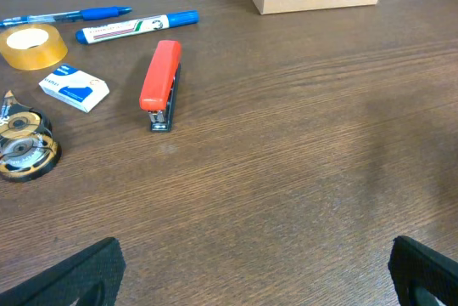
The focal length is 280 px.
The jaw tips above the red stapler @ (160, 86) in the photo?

no

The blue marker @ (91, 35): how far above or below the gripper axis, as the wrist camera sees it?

5.7 cm up

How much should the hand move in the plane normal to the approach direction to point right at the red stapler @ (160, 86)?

8.1 cm left, 2.2 cm up

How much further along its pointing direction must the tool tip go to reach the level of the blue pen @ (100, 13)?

30.0 cm

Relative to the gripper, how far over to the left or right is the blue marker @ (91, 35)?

18.5 cm left

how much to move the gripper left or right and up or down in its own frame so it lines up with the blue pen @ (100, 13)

19.3 cm left, 7.9 cm up

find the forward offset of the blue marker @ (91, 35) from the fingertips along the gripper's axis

25.4 cm

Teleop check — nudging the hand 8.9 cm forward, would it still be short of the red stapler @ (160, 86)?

yes

